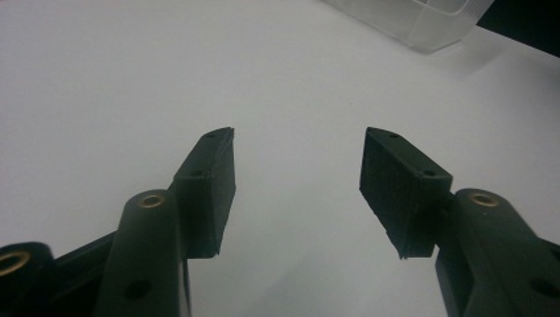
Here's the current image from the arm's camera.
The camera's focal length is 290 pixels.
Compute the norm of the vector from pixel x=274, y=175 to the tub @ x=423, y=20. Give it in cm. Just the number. 30.6
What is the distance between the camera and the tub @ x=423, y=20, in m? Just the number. 0.355
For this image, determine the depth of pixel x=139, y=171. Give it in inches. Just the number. 6.9
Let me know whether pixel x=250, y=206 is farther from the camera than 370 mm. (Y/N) N.
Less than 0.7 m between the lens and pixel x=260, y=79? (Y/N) Y.
